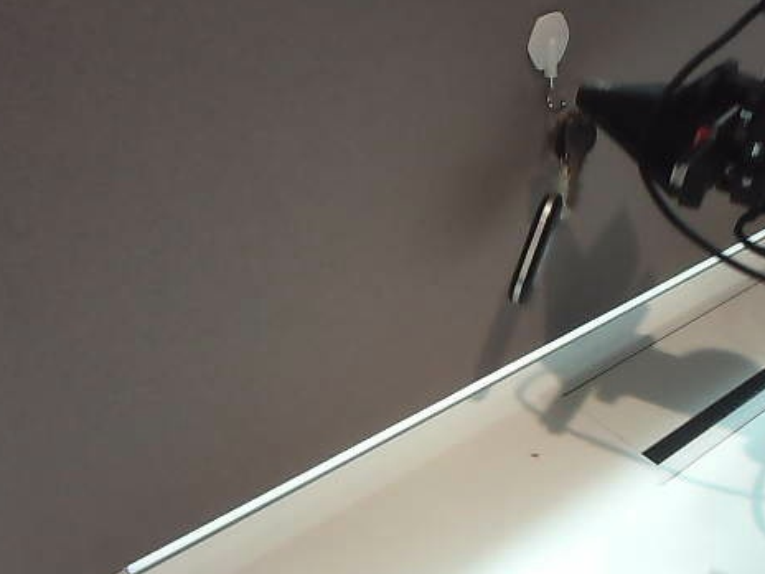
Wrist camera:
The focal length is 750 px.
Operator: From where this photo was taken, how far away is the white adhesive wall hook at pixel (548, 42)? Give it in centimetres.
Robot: Approximately 43.0cm.
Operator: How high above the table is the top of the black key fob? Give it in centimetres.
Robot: Approximately 14.7cm.
